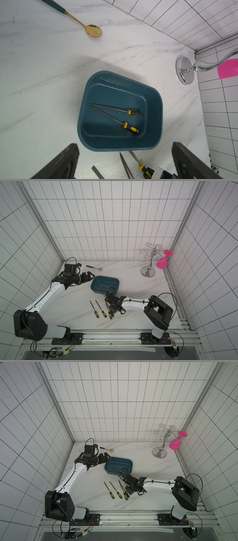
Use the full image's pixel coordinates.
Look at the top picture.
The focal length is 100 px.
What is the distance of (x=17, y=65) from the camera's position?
0.700 feet

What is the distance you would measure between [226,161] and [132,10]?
0.91 m

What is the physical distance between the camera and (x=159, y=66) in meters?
0.46

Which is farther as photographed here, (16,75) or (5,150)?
(16,75)

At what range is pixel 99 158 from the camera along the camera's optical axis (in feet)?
0.88

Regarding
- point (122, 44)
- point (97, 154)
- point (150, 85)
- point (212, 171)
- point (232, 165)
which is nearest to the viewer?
point (212, 171)

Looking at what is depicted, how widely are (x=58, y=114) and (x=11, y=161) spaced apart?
0.331ft

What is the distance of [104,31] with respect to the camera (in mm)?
335

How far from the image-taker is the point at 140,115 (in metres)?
0.34

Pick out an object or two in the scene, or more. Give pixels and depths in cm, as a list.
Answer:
- gold spoon (93,31): 30.6 cm

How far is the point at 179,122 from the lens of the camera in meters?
0.47

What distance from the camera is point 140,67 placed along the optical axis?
0.40 metres

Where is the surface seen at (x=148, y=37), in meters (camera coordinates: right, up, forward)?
(0.133, 0.215, 0.445)

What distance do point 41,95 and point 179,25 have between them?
2.033ft

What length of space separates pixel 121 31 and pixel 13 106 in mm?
356

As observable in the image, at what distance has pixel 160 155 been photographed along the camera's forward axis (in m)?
0.38

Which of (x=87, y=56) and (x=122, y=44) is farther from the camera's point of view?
(x=122, y=44)

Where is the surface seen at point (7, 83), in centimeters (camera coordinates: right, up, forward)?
(-21.6, 1.0, 20.2)
